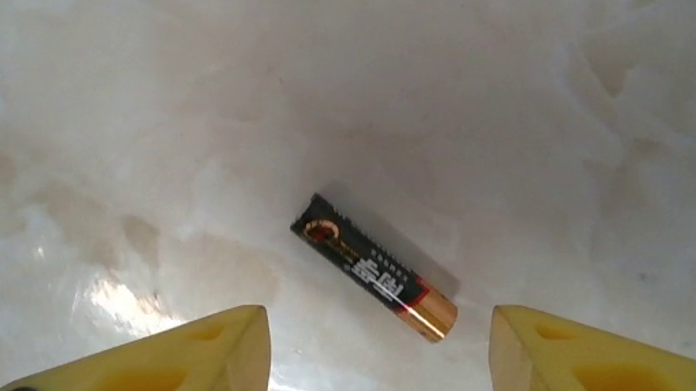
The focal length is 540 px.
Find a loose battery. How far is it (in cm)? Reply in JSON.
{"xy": [378, 269], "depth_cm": 12.0}
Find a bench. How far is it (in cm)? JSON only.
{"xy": [487, 2], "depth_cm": 12.4}
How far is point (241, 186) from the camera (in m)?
0.13
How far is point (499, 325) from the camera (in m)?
0.09
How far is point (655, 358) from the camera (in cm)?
7.0
